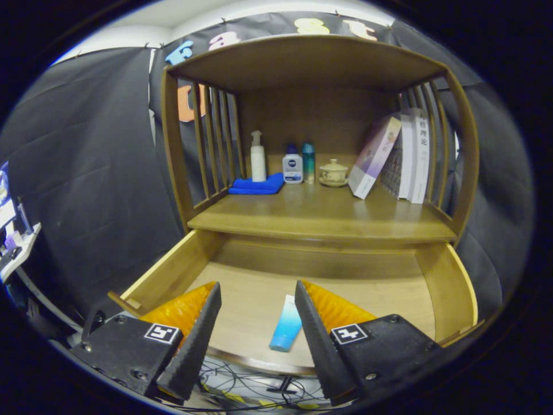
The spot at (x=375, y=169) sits 380 mm from the camera.
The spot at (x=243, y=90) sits 479 mm from the camera.
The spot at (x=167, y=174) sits 1009 mm from the camera.
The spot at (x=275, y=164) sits 619 mm from the camera.
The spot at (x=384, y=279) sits 304 mm from the camera.
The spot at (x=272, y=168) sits 628 mm from the camera.
